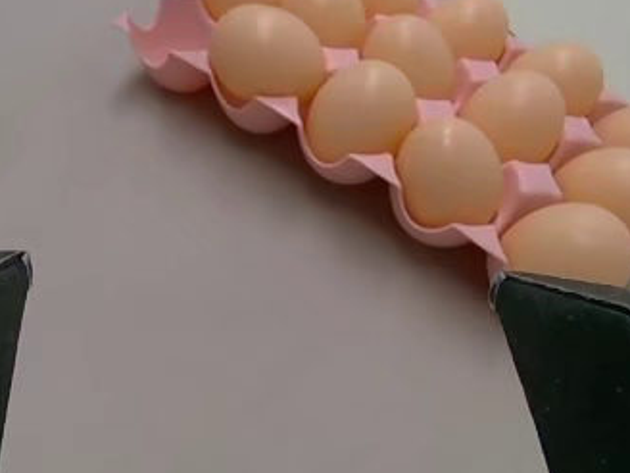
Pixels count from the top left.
1. Estimate the camera's range to the surface at [387, 79].
295mm.
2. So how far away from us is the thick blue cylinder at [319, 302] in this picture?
This image doesn't seem to have a thick blue cylinder in it.
3. What distance is the surface at [440, 206] from the camera at?
282mm.
4. The egg carton at [187, 22] or the surface at [385, 279]: which one is nearer the camera?
The surface at [385, 279].
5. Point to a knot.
No knot in view, so I can't say.
